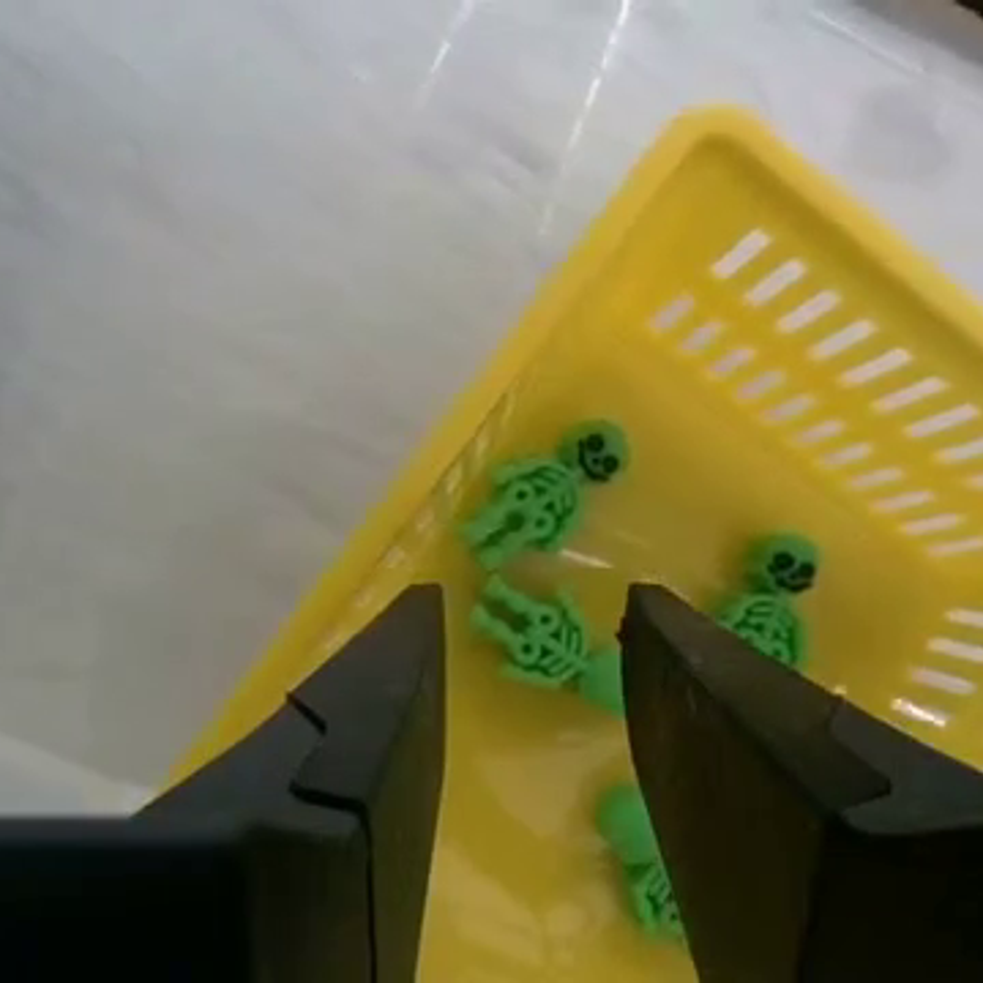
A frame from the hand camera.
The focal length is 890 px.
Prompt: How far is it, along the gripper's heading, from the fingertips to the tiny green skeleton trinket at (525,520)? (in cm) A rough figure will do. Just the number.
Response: 5

